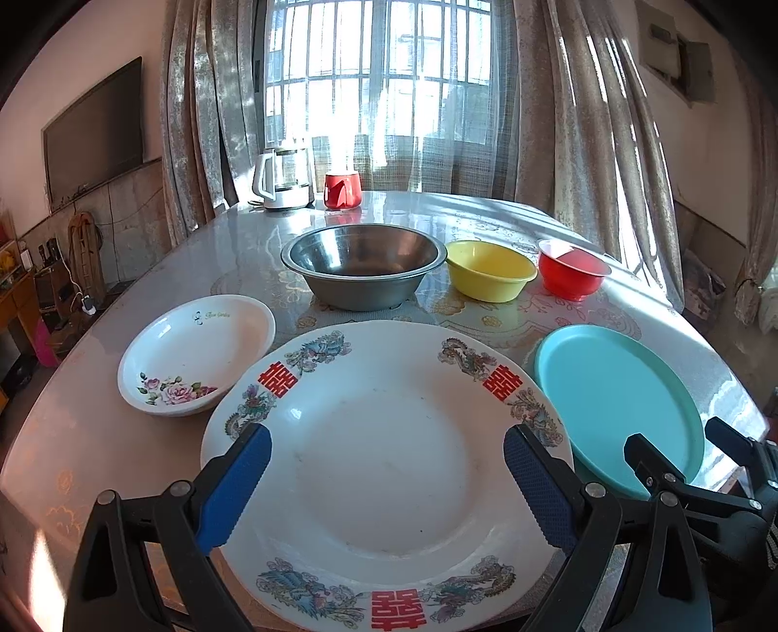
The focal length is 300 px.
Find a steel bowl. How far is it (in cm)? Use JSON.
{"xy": [364, 267], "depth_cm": 36.7}
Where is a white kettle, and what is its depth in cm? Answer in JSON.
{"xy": [285, 183], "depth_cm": 66.5}
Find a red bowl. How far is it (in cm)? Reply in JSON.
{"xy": [574, 270], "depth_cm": 30.0}
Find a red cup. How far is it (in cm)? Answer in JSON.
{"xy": [343, 190], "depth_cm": 60.8}
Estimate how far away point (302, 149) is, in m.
0.599
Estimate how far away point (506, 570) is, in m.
0.092
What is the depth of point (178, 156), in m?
0.819
